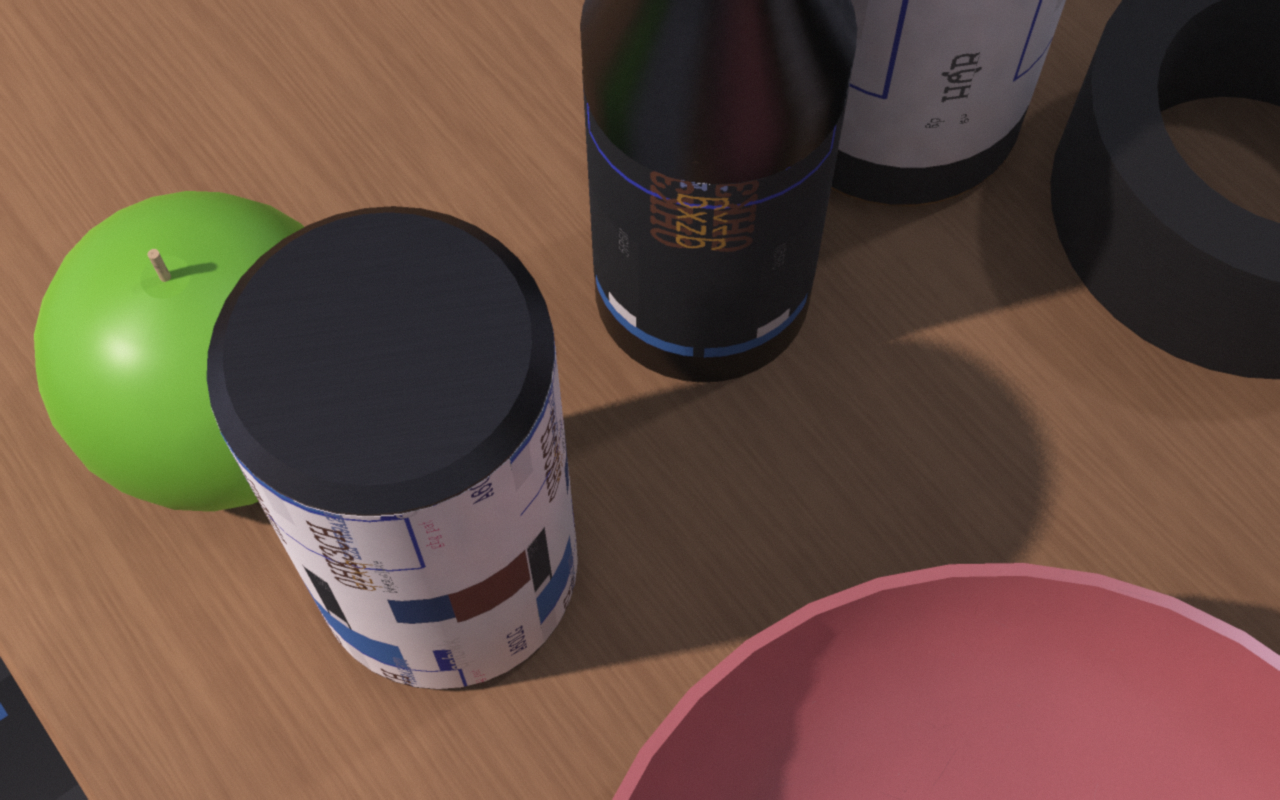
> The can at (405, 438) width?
Approximately 6.4cm
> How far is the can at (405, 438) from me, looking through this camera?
Approximately 29.8cm
